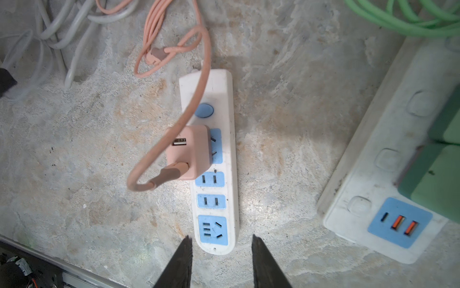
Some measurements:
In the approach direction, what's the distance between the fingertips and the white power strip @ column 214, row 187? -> 8.1 centimetres.
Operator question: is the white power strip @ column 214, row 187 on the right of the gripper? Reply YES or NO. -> NO.
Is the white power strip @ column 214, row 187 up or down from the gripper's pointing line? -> Down.
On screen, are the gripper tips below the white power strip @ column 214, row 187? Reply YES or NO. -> YES.
